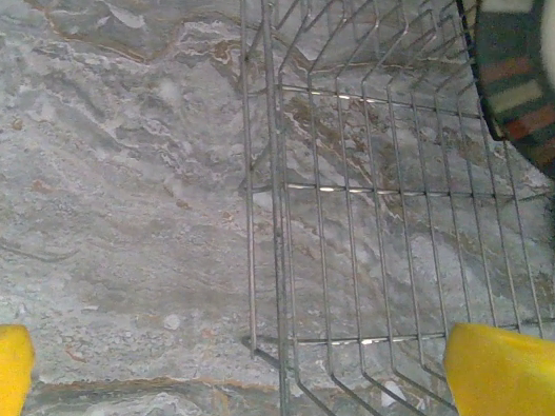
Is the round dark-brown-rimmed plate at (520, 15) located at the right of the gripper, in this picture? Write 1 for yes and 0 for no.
1
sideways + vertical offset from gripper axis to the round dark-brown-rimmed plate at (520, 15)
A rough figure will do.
17 centimetres right, then 6 centimetres up.
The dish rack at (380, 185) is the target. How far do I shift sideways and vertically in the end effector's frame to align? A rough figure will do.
13 centimetres right, then 8 centimetres down.
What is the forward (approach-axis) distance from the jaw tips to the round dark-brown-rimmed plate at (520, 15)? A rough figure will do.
Roughly 20 centimetres.
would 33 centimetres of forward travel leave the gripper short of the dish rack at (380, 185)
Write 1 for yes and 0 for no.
0
